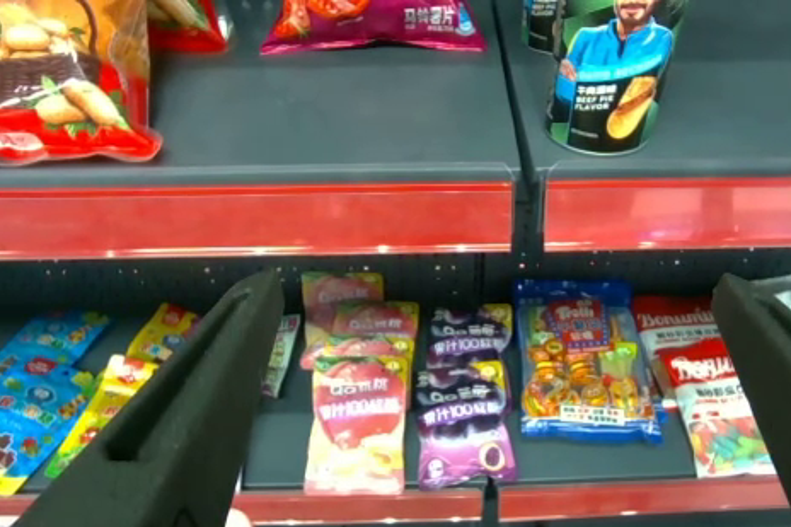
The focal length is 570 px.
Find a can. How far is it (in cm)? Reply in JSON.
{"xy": [617, 41], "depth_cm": 28.8}
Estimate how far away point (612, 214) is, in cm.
32.5
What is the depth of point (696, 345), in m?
0.712
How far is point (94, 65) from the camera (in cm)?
32.4
